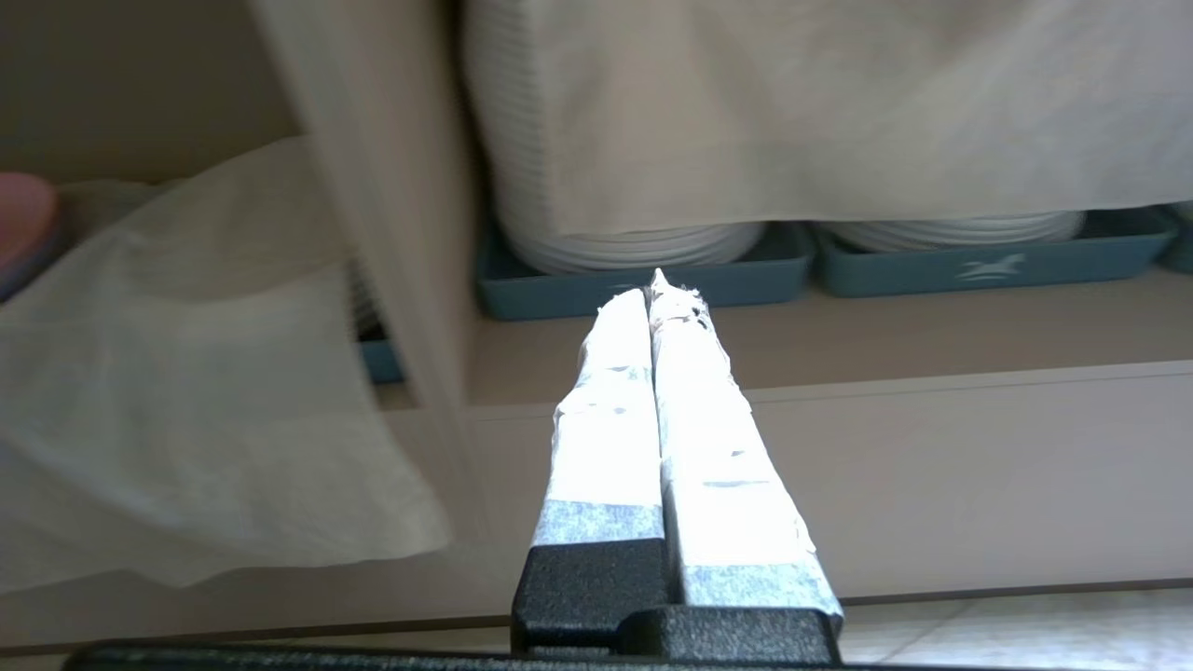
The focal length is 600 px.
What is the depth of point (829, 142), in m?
0.36
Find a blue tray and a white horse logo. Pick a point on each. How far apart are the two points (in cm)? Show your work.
Blue tray: pixel (764, 278), depth ≈ 43.8 cm
White horse logo: pixel (1000, 268), depth ≈ 43.8 cm
Difference across the image ≈ 17.3 cm
Depth difference = 43.8 - 43.8 = 0.0 cm
Straight-line distance = √(difference across the image² + depth difference²) = √(17.3² + 0.0²) = 17.3 cm
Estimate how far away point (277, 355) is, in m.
0.39
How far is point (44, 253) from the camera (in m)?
0.43
